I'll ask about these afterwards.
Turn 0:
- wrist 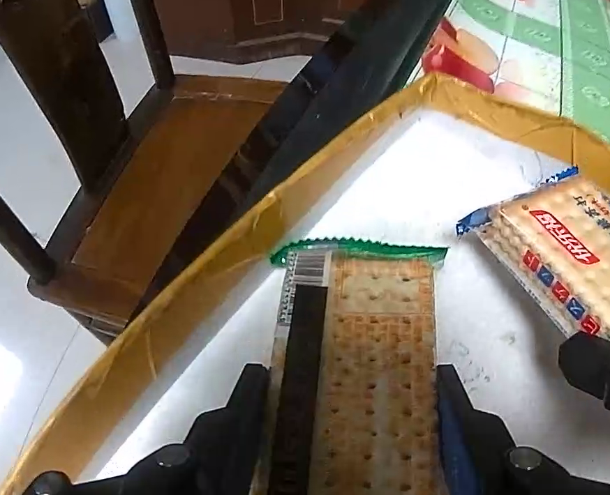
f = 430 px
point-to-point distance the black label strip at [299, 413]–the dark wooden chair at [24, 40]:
46.6 cm
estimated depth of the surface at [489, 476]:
6.7 cm
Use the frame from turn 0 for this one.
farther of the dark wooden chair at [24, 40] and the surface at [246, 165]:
the dark wooden chair at [24, 40]
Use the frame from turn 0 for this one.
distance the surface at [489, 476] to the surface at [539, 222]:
9.2 cm
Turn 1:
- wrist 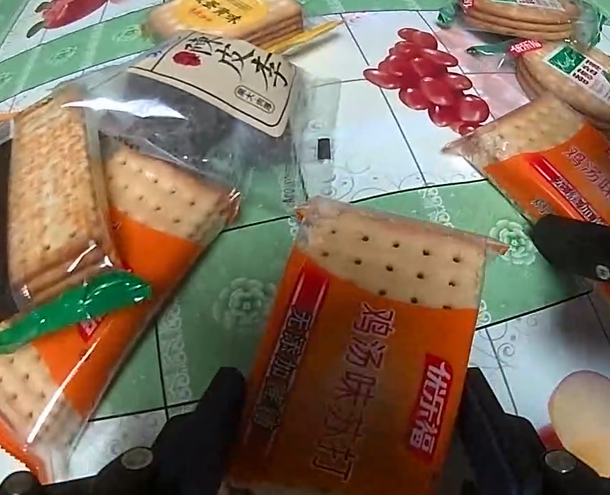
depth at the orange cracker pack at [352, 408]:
9.9 cm
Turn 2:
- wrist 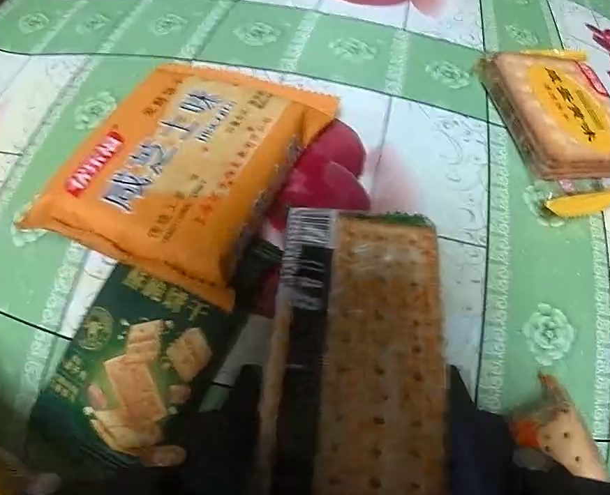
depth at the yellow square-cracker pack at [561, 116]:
15.8 cm
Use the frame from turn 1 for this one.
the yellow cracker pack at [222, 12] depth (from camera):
19.4 cm
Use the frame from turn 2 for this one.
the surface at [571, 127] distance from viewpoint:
15.6 cm
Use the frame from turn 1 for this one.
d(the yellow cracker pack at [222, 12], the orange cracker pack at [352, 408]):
19.4 cm
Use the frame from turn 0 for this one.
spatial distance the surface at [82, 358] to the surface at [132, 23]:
132.9 cm
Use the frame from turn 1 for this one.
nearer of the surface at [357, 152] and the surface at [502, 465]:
the surface at [502, 465]
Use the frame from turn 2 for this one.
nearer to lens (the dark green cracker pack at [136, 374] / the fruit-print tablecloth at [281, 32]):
the dark green cracker pack
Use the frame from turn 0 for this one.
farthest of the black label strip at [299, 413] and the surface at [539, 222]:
the surface at [539, 222]
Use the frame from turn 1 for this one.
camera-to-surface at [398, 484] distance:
8.8 cm
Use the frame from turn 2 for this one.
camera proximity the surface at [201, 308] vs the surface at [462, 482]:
the surface at [462, 482]
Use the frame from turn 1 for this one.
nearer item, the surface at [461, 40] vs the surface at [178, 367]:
the surface at [178, 367]
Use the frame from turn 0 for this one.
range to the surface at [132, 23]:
149.0 cm
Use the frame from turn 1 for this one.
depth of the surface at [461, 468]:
10.8 cm
